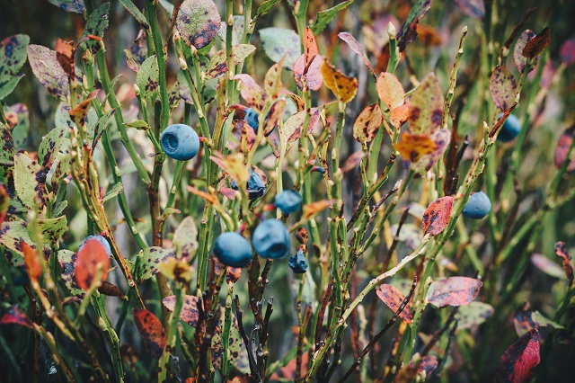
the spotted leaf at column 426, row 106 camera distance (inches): 6
